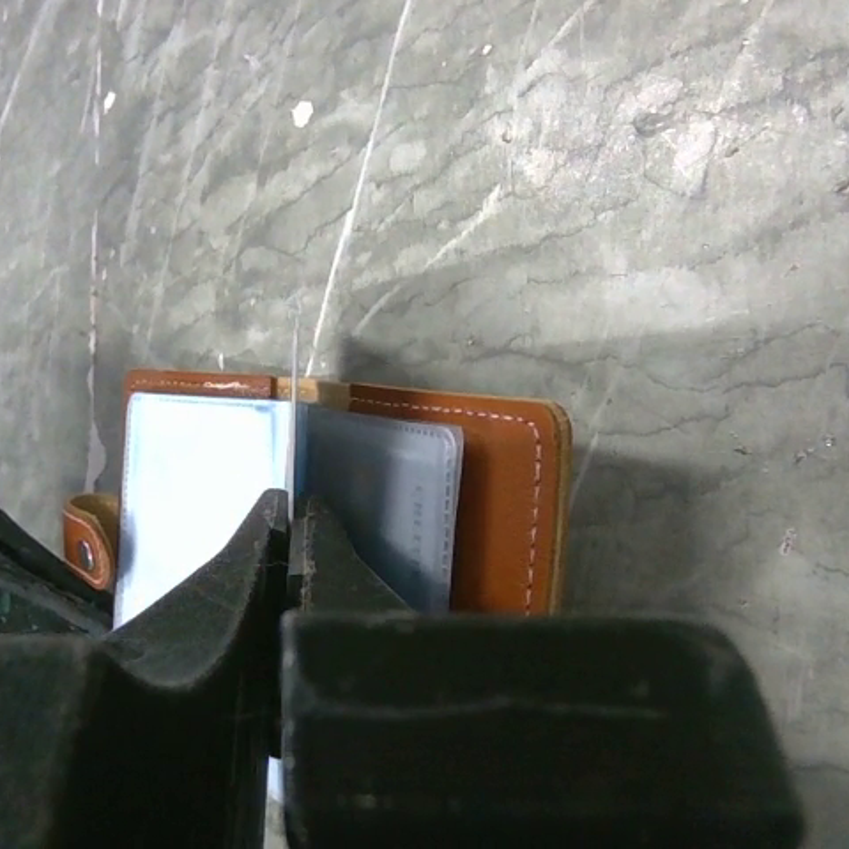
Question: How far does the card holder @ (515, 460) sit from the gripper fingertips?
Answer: 4.5 cm.

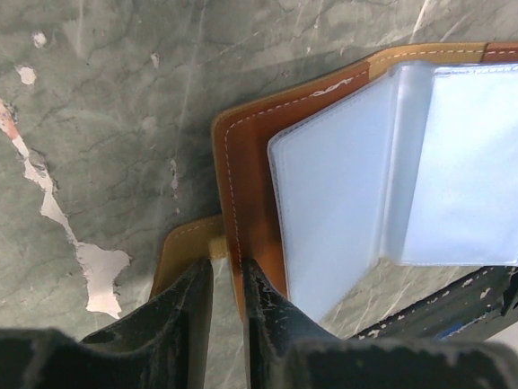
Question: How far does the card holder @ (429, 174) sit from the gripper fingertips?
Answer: 8.6 cm.

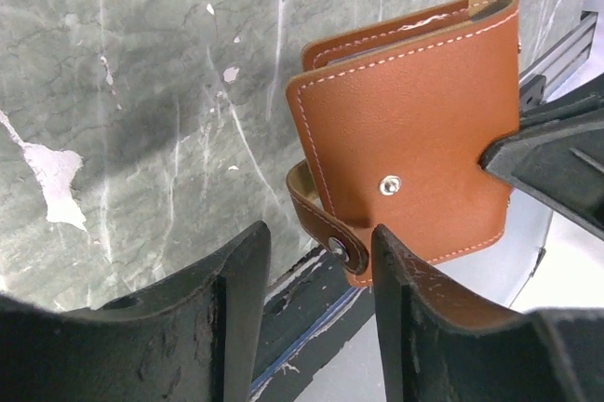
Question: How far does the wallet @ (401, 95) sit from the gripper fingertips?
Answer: 5.7 cm.

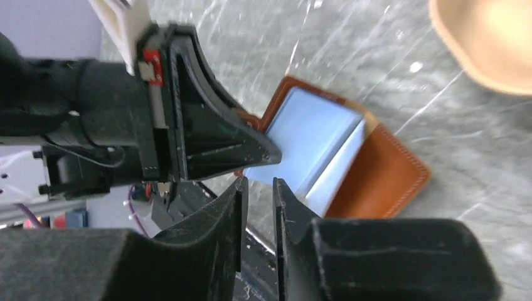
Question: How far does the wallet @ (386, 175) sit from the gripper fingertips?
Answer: 9.7 cm.

